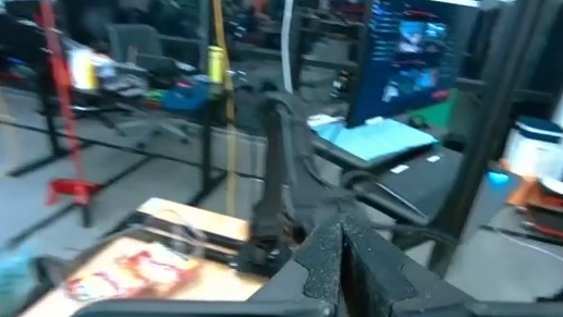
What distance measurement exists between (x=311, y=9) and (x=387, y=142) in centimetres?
266.9

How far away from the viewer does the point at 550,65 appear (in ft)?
10.188

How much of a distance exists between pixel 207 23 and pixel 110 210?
81.56 inches

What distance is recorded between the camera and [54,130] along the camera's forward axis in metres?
2.987

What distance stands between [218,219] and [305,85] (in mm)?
2977

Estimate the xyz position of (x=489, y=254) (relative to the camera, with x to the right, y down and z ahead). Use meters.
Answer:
(1.411, 0.650, 2.277)

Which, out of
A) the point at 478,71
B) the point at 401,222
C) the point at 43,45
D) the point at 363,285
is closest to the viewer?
the point at 363,285

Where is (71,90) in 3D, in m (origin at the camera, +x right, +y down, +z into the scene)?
(-1.302, -0.418, 2.270)

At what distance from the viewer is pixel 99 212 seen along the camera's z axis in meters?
2.417

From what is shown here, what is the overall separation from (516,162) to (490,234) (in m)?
0.791

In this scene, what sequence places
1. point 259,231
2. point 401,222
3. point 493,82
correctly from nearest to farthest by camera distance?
point 493,82 → point 259,231 → point 401,222

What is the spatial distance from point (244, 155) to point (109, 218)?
4.462 feet

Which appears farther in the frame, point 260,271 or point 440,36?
point 440,36

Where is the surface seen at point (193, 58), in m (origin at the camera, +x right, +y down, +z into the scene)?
(-0.900, -1.028, 3.705)

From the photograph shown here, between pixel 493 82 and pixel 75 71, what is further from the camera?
pixel 75 71

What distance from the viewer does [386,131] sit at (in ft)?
4.319

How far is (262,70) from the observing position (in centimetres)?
382.4

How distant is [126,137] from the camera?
3526 mm

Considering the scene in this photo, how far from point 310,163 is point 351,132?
0.796 metres

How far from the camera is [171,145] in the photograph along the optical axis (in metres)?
3.483

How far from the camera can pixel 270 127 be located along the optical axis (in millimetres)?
605

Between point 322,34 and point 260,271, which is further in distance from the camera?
point 322,34

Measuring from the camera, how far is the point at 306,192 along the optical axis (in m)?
0.473
